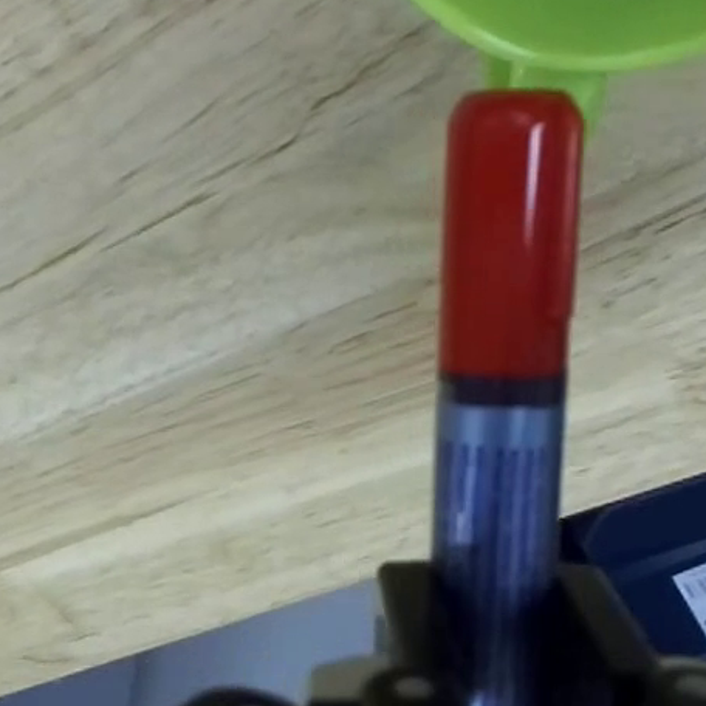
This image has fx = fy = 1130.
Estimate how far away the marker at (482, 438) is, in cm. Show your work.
True size ≈ 1.7 cm
Edges: (437, 436), (561, 442)
Apparent size = √((561 − 437)² + (442 − 436)²) = 124 px
Distance = focal length × true size / apparent size = 1130 × 1.7 / 124 = 15.5 cm
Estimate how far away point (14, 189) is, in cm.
32.0
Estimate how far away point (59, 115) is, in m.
0.303
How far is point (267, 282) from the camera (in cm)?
34.0
